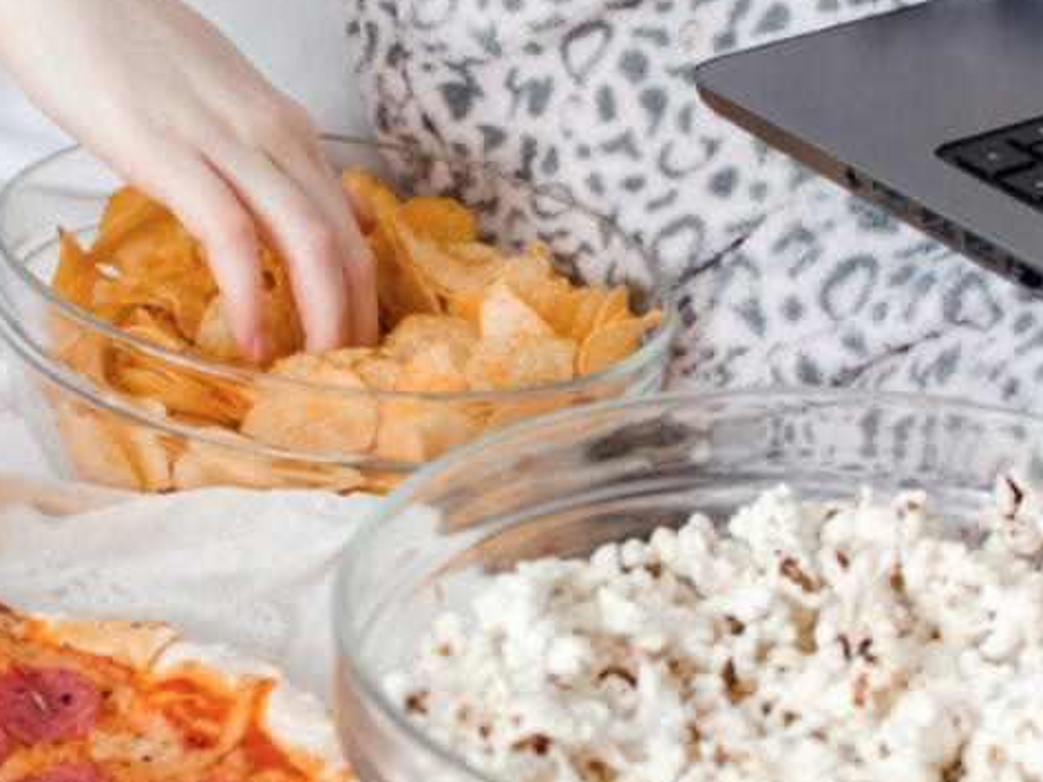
<question>Okay, and how long is the clear glass bowl near 191,398? In mm, please. Return JSON.</question>
<answer>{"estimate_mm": 184}</answer>
<question>The length of the glass bowl of chips near 301,414 is what? In mm, please. Return JSON.</question>
<answer>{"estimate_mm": 189}</answer>
